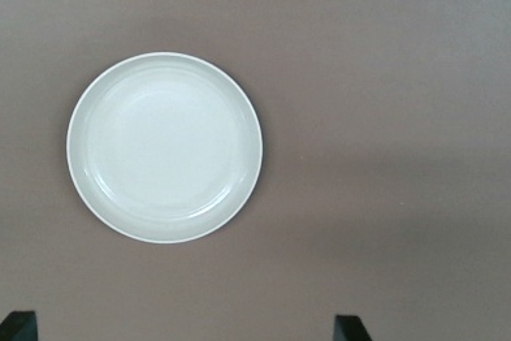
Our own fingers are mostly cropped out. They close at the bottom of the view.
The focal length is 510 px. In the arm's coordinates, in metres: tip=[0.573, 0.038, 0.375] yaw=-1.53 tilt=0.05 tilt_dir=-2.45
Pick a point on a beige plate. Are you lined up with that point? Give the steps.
Beige plate: at (164, 147)
Going straight down, the gripper lands at: (197, 142)
Gap right in the image: about -0.035 m
Gap up in the image: about -0.005 m
Image right, in the arm's axes = (cos(yaw), sin(yaw)) = (cos(-1.53), sin(-1.53)) = (0.041, -0.999)
Image up, in the arm's axes = (-sin(yaw), cos(yaw)) = (0.999, 0.041)
Move = gap right * image right + gap up * image up = -0.035 * (0.041, -0.999) + (-0.005) * (0.999, 0.041) = (-0.006, 0.035) m
Target = tip + move = (0.573, 0.038) + (-0.006, 0.035) = (0.567, 0.073) m
Length of the move = sqrt((-0.006)^2 + 0.035^2) = 0.036 m
Lined up (within 0.02 m)? 0.036 >= 0.02, so no
